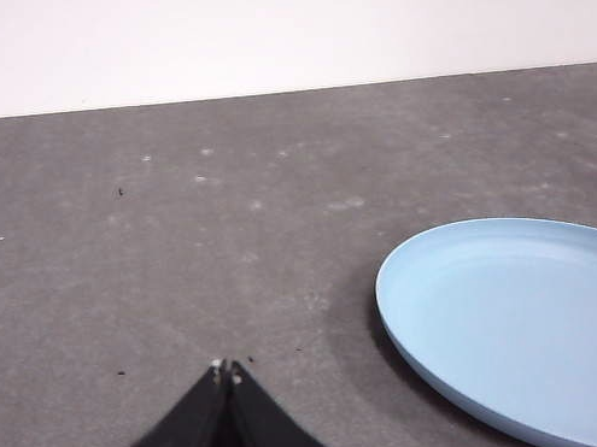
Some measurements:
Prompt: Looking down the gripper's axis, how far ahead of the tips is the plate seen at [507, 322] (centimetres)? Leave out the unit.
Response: 17.5

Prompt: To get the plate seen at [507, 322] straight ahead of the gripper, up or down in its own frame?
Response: down

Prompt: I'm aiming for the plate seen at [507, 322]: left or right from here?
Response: right

